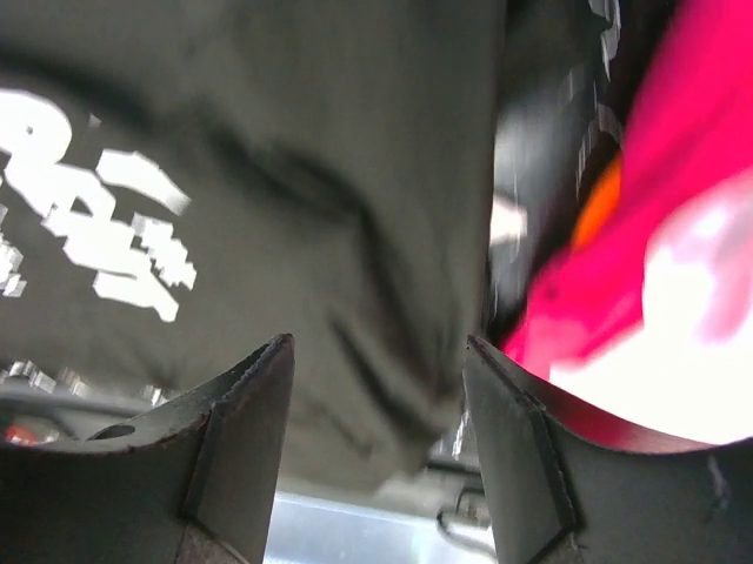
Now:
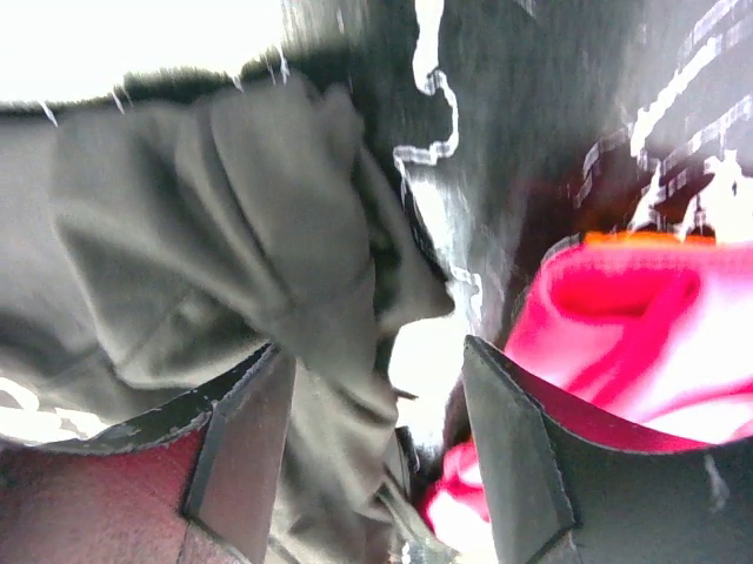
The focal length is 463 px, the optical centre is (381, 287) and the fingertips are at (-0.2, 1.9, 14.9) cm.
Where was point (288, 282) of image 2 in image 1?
out of view
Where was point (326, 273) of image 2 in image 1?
out of view
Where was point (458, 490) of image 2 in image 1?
[554, 303]
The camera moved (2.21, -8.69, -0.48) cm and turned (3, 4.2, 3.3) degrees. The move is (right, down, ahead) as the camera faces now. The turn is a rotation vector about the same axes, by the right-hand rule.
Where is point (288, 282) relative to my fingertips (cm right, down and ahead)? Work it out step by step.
In image 1: out of view, so can't triangulate
Estimated depth ≈ 14.5 cm
Right of the camera = (x - centre x) * depth / focal length = (288 - 381) * 14.5 / 463 = -2.9 cm
Down from the camera = (y - centre y) * depth / focal length = (282 - 287) * 14.5 / 463 = -0.2 cm
Offset = (right, down, depth) - fingertips = (-2.9, -0.2, 14.5) - (-0.2, 1.9, 14.9) = (-2.7, -2.1, -0.4) cm
Between the fingers? maybe
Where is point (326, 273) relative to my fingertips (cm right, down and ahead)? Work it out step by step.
In image 1: out of view, so can't triangulate
Estimated depth ≈ 14.4 cm
Right of the camera = (x - centre x) * depth / focal length = (326 - 381) * 14.4 / 463 = -1.7 cm
Down from the camera = (y - centre y) * depth / focal length = (273 - 287) * 14.4 / 463 = -0.4 cm
Offset = (right, down, depth) - fingertips = (-1.7, -0.4, 14.4) - (-0.2, 1.9, 14.9) = (-1.5, -2.3, -0.5) cm
Between the fingers? no
